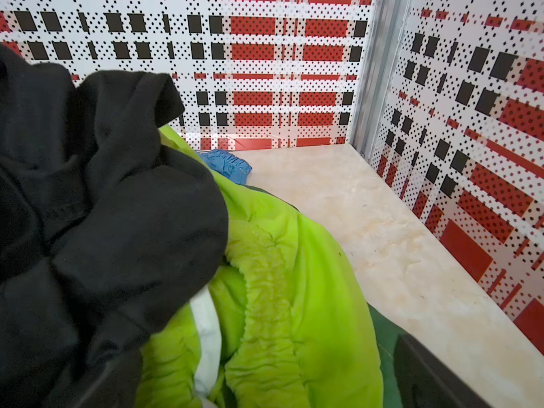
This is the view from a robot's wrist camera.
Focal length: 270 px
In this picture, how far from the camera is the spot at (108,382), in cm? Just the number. 8.2
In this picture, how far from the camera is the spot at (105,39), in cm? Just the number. 38.3
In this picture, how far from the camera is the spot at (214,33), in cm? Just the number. 40.0
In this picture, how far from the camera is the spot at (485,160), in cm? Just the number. 29.6
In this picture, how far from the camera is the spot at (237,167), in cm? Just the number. 38.1
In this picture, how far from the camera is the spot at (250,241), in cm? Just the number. 15.4
